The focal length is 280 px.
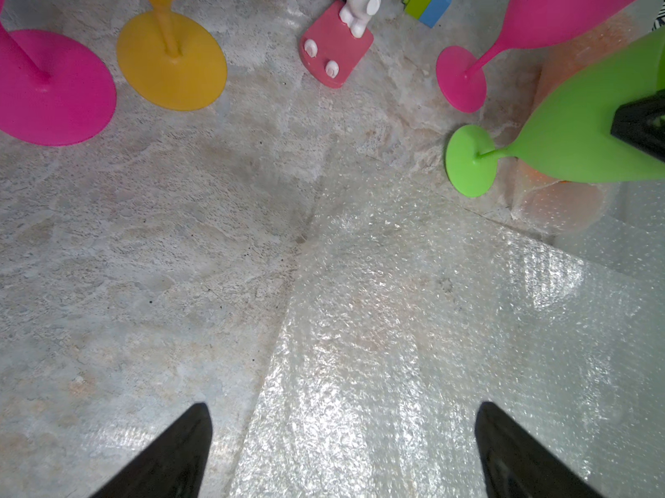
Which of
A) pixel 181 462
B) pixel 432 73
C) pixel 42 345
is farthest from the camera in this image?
pixel 432 73

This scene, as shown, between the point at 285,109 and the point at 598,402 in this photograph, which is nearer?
the point at 285,109

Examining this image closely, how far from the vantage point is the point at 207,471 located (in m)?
0.202

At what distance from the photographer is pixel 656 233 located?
0.420 metres

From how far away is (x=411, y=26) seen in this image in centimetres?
30.4

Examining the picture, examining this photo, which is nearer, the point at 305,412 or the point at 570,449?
the point at 305,412

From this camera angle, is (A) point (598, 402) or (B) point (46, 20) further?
(A) point (598, 402)

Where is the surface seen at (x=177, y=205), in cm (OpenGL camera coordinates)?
(-11.6, 3.0, -21.4)

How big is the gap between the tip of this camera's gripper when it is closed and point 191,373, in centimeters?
15.7

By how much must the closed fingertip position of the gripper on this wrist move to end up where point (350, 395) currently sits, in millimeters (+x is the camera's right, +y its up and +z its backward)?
(13, -68, -148)

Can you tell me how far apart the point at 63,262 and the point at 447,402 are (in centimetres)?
33.3

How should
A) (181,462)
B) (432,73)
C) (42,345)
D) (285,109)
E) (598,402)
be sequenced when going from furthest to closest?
(598,402)
(432,73)
(285,109)
(42,345)
(181,462)

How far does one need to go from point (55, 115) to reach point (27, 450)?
20.0 centimetres

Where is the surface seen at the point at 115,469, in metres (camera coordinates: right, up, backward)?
(-0.142, -0.137, -0.186)

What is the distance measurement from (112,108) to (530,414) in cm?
47.8

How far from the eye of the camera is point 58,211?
19.2 cm

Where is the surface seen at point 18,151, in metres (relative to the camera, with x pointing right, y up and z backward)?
(-0.203, 0.060, -0.188)

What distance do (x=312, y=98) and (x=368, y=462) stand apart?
310mm

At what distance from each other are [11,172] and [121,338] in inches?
4.76

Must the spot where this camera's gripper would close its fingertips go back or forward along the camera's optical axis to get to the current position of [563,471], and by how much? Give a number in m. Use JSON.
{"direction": "back", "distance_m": 0.032}

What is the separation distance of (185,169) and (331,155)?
12.0cm

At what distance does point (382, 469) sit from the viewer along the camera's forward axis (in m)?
0.245

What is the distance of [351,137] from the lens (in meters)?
0.268

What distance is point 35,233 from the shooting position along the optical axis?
0.613 feet

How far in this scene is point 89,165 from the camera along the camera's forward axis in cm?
19.9

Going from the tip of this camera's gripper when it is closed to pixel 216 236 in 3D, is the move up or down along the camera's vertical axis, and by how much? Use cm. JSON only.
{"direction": "up", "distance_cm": 6.1}

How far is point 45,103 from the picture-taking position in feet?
0.632
